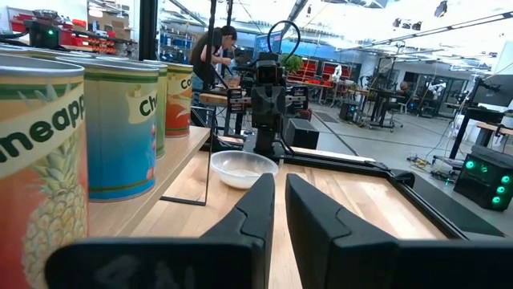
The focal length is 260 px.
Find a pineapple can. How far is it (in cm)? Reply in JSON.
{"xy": [43, 152], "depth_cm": 9.1}
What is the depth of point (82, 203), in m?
0.116
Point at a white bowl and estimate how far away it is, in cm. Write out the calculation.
Location: (239, 165)
Edge pixels: (213, 169), (277, 169)
Size in the image = 277 - 213 = 64 px
Real size ~ 14.7 cm
Distance from the camera = focal length * real size / size in the image = 260 * 14.7 / 64 = 59.7 cm
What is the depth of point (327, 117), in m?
6.017
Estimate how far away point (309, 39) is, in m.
5.406
